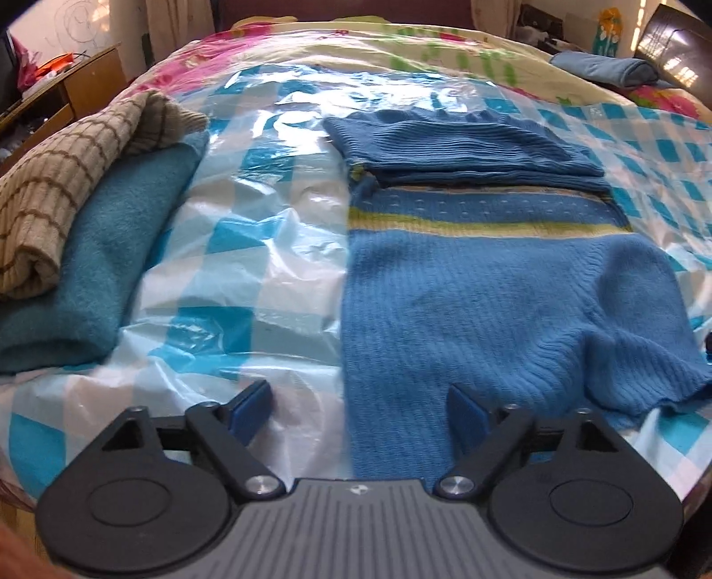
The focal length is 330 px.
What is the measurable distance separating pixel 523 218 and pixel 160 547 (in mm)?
335

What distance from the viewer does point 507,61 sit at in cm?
54.0

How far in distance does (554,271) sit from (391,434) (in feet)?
0.583

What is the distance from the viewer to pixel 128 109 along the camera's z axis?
208mm

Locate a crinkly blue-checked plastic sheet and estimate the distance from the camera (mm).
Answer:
[249, 214], 283 mm

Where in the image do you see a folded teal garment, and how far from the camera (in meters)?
[103,249], 0.183 meters

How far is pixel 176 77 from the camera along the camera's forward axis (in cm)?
62.3

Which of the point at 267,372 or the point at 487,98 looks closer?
the point at 267,372

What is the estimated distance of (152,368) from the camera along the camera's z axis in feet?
0.489

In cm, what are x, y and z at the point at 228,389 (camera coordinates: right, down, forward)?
(-6.7, 4.2, 15.8)

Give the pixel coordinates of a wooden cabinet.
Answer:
(80, 84)

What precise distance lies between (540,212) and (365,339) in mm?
234

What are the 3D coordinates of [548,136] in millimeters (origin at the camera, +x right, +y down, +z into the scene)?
(282, -255, 383)

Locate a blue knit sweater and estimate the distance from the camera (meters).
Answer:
[489,290], 0.202 meters

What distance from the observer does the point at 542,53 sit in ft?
2.742

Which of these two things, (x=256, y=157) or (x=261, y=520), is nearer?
(x=261, y=520)

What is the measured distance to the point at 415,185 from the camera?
29.9 cm

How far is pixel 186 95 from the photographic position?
475 mm

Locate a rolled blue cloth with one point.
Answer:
(613, 69)

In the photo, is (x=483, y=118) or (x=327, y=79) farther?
(x=327, y=79)

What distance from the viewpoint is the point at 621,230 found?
0.283 metres

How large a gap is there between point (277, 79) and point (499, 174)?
398mm
